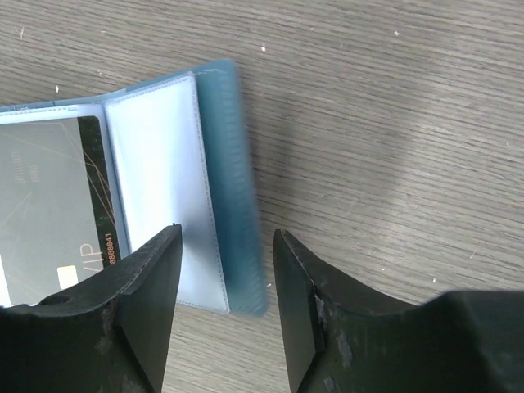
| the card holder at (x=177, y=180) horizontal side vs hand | Left. |
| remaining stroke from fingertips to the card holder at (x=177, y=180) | 2.4 centimetres. |
